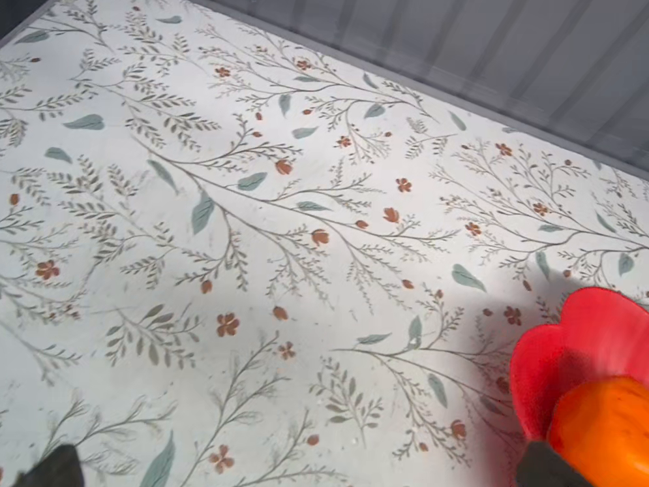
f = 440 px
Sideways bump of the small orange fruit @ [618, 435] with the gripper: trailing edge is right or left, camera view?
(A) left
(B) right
(A)
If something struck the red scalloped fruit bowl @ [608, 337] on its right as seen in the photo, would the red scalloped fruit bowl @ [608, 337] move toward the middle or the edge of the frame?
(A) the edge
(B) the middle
(B)
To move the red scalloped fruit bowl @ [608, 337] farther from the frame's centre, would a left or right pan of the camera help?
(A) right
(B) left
(B)
